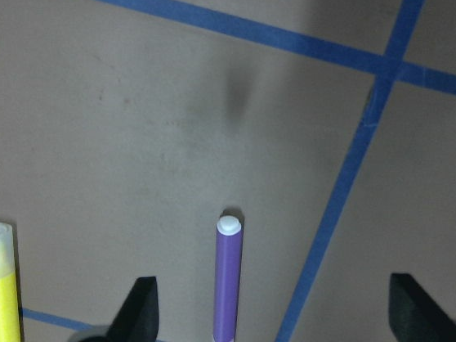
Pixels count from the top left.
(1) if the hand moves 0.03 meters straight ahead, does it still fall short of the purple pen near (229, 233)
Solution: yes
(2) Test item: indicate whether the purple pen is located left or right of the gripper. Tell me briefly.
Solution: Easy: left.
